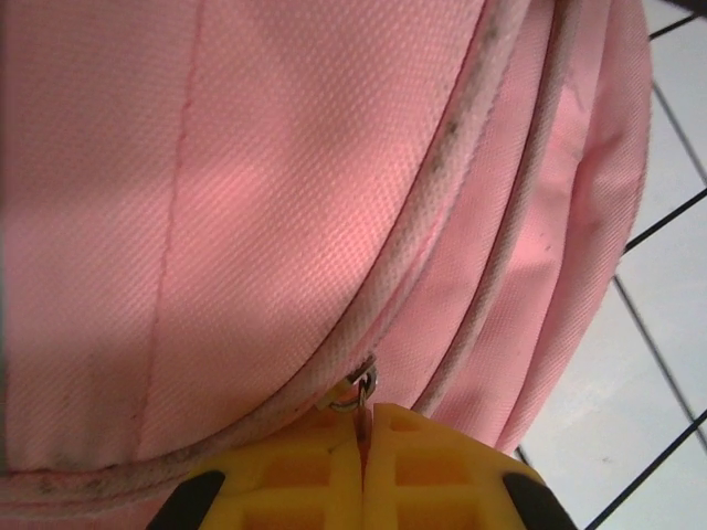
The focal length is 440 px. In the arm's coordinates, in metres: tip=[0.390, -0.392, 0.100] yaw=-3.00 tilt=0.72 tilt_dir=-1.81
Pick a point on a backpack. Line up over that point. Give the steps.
Backpack: pixel (221, 221)
Spot straight below the gripper: (290, 393)
Gap right in the picture ≈ -0.030 m
Gap up in the picture ≈ 0.035 m
Picture right, in the arm's axes = (cos(yaw), sin(yaw)) = (cos(-3.00), sin(-3.00)) = (-0.990, -0.141)
Picture up, in the arm's axes = (-sin(yaw), cos(yaw)) = (0.141, -0.990)
Move = gap right * picture right + gap up * picture up = -0.030 * (-0.990, -0.141) + 0.035 * (0.141, -0.990) = (0.035, -0.030) m
New position = tip + move = (0.390, -0.392) + (0.035, -0.030) = (0.425, -0.422) m
Distance to move = sqrt(0.035^2 + (-0.030)^2) = 0.046 m
Lined up to begin with (within 0.02 m)? 0.046 >= 0.02, so no
